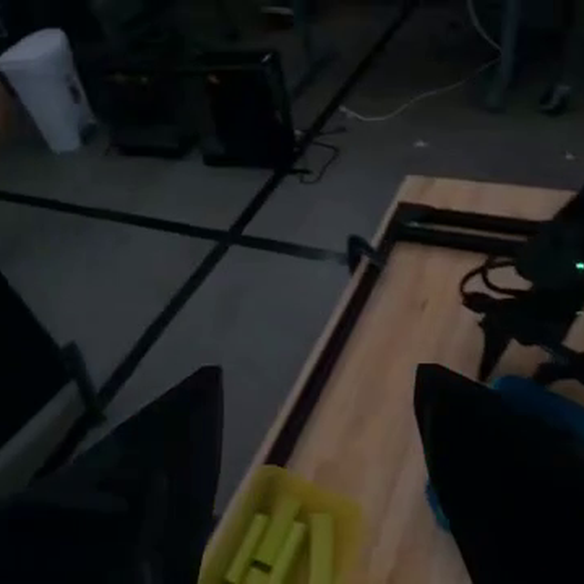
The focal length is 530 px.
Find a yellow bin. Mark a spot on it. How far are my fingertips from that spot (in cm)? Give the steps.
Where the fingertips would meet: pixel (319, 388), depth ≈ 11.0 cm
Yellow bin: pixel (276, 544), depth ≈ 56.6 cm
Forward = object depth - fingertip depth = 56.6 - 11.0 = 45.6 cm
Right of the fingertips ≈ -0.4 cm
Down from the fingertips ≈ 24.9 cm
Total distance = sqrt(forward^2 + right^2 + down^2) = sqrt(45.6^2 + (-0.4)^2 + 24.9^2) = 52.0 cm
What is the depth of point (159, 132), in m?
2.99
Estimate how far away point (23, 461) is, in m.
1.78
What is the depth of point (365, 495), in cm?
60.3
